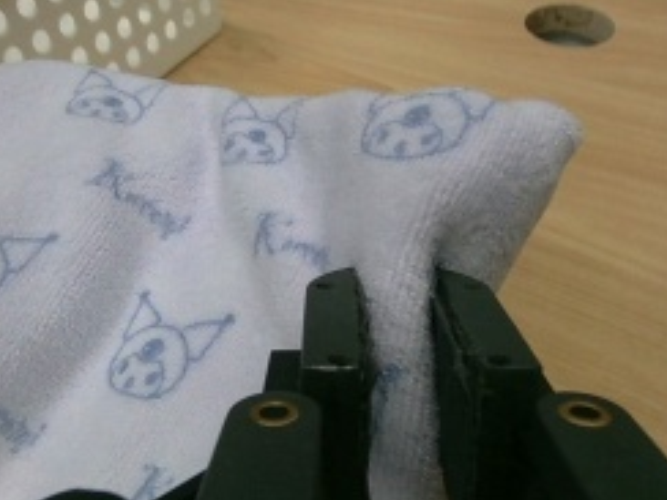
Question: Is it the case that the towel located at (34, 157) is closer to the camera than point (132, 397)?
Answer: no

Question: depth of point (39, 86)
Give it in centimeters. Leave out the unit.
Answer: 16.5

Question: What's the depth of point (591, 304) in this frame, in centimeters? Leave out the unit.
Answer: 20.9

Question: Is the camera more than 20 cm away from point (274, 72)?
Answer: yes

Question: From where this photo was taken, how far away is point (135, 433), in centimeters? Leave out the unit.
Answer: 9.5

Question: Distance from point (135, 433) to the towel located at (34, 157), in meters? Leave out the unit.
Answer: 0.077

